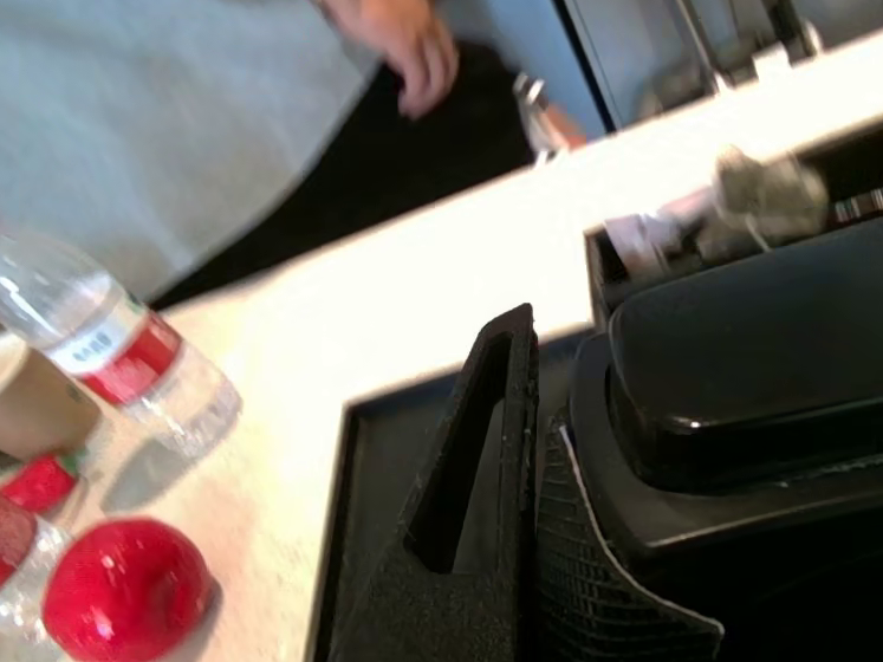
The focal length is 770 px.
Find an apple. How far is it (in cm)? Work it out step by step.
Location: (127, 592)
Edges: (73, 542), (178, 646)
Size in pixels = √((178 - 73)² + (646 - 542)²) = 148 px
Physical size ≈ 7.7 cm
Distance from the camera = focal length · physical size / size in pixels = 770 · 7.7 / 148 = 40.1 cm
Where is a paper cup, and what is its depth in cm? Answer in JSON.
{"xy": [4, 398], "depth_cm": 52.1}
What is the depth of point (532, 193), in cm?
55.9
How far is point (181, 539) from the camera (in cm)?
42.0
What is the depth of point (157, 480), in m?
0.534
